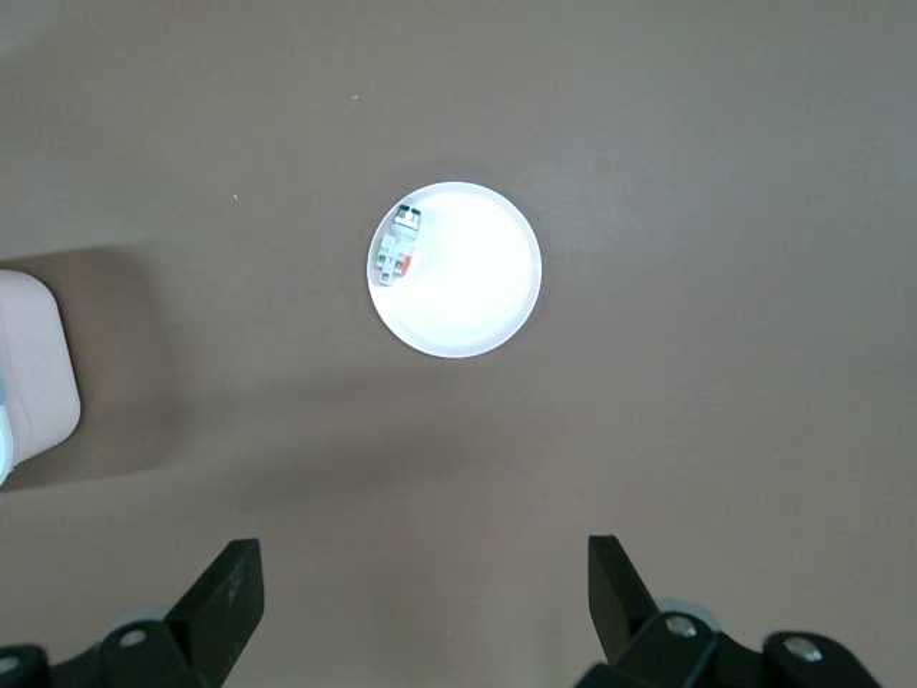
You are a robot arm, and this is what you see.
Query: Looking at the picture, what's the actual width of the plate (inches)?
Result: 7.2 inches.
